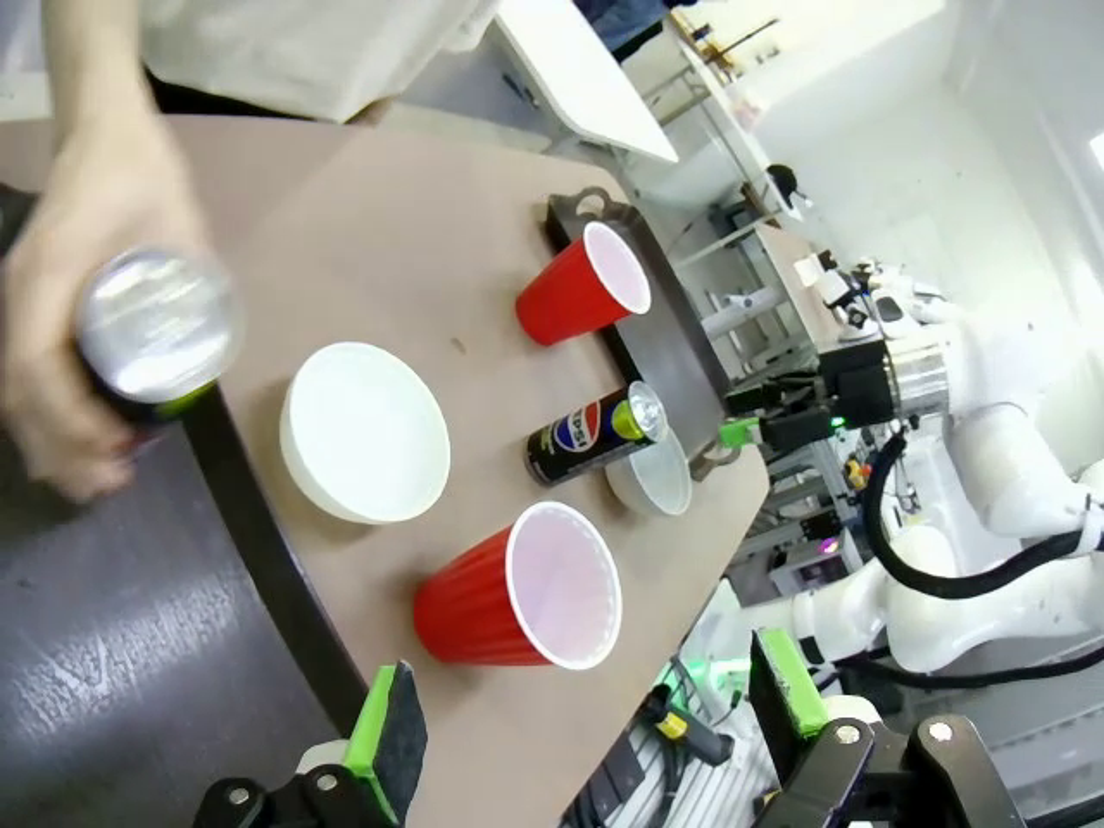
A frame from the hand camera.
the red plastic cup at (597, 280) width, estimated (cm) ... 8.0
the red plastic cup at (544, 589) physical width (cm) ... 11.5
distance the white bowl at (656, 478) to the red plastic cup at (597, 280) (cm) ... 21.5
